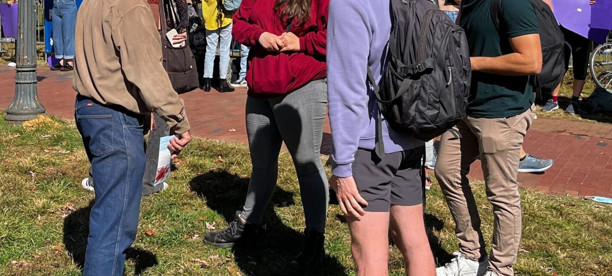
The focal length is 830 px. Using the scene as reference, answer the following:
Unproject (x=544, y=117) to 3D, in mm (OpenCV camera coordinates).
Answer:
(2994, -255, 10898)

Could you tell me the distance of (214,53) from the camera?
39.4 feet

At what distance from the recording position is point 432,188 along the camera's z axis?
685 cm

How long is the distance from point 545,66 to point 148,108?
213 cm

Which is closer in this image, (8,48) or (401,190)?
(401,190)

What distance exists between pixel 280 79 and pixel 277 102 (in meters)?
0.18

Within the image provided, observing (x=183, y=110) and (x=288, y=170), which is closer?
(x=183, y=110)

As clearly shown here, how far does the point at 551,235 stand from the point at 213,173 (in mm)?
2665

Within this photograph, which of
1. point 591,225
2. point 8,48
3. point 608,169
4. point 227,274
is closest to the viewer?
point 227,274

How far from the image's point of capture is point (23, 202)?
18.9ft

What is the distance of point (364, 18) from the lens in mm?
3019

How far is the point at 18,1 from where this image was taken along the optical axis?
8552mm

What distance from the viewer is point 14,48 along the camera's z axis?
53.2 feet

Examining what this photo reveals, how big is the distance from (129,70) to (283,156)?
4293 mm

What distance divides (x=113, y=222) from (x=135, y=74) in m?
0.65

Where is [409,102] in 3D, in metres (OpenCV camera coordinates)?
(0.37, -0.13, 3.06)

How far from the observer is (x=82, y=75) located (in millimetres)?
3483

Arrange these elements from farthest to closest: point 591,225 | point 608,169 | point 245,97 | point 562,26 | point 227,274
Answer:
point 245,97 → point 562,26 → point 608,169 → point 591,225 → point 227,274

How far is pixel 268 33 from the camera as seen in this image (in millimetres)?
4544

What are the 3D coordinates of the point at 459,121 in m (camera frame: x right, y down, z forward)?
(0.70, -0.07, 3.92)

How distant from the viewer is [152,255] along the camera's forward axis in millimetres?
4874

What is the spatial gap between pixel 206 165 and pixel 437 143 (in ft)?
7.15

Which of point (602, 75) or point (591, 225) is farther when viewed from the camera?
point (602, 75)
